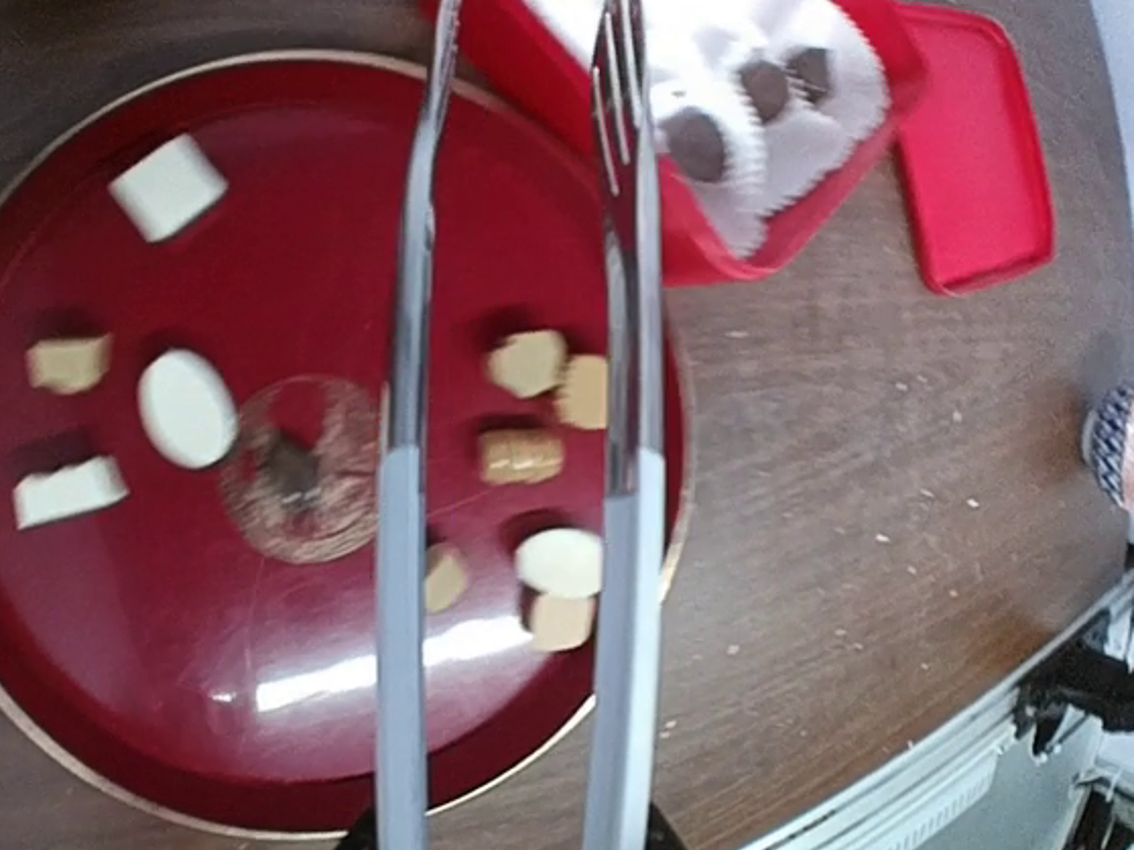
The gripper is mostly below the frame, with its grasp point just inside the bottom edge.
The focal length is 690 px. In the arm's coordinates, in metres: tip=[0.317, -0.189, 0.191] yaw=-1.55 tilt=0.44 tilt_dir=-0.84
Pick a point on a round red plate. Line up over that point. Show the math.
Round red plate: pixel (187, 665)
Where the gripper would land: (355, 554)
Gap right in the image ≈ -0.071 m
Gap up in the image ≈ -0.043 m
Image right, in the arm's axes = (cos(yaw), sin(yaw)) = (cos(-1.55), sin(-1.55)) = (0.021, -1.000)
Image up, in the arm's axes = (-sin(yaw), cos(yaw)) = (1.000, 0.021)
Move = gap right × image right + gap up × image up = -0.071 × (0.021, -1.000) + (-0.043) × (1.000, 0.021) = (-0.044, 0.070) m
Goal = tip + move = (0.317, -0.189) + (-0.044, 0.070) = (0.273, -0.119) m
Length of the move = √((-0.044)² + 0.070²) = 0.083 m
Already lined up (within 0.02 m)? 0.083 ≥ 0.02, so no
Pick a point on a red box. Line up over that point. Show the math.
Red box: pixel (509, 43)
Where the gripper would land: (355, 554)
Gap right in the image ≈ 0.049 m
Gap up in the image ≈ 0.191 m
Image right, in the arm's axes = (cos(yaw), sin(yaw)) = (cos(-1.55), sin(-1.55)) = (0.021, -1.000)
Image up, in the arm's axes = (-sin(yaw), cos(yaw)) = (1.000, 0.021)
Move = gap right × image right + gap up × image up = 0.049 × (0.021, -1.000) + 0.191 × (1.000, 0.021) = (0.192, -0.045) m
Goal = tip + move = (0.317, -0.189) + (0.192, -0.045) = (0.509, -0.234) m
Length of the move = √(0.192² + (-0.045)²) = 0.197 m
Already lined up (within 0.02 m)? 0.197 ≥ 0.02, so no
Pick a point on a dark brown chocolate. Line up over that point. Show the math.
Dark brown chocolate: pixel (811, 70)
Where the gripper would land: (355, 554)
Gap right in the image ≈ 0.207 m
Gap up in the image ≈ 0.223 m
Image right, in the arm's axes = (cos(yaw), sin(yaw)) = (cos(-1.55), sin(-1.55)) = (0.021, -1.000)
Image up, in the arm's axes = (-sin(yaw), cos(yaw)) = (1.000, 0.021)
Move = gap right × image right + gap up × image up = 0.207 × (0.021, -1.000) + 0.223 × (1.000, 0.021) = (0.227, -0.202) m
Goal = tip + move = (0.317, -0.189) + (0.227, -0.202) = (0.544, -0.391) m
Length of the move = √(0.227² + (-0.202)²) = 0.304 m
Already lined up (within 0.02 m)? 0.304 ≥ 0.02, so no
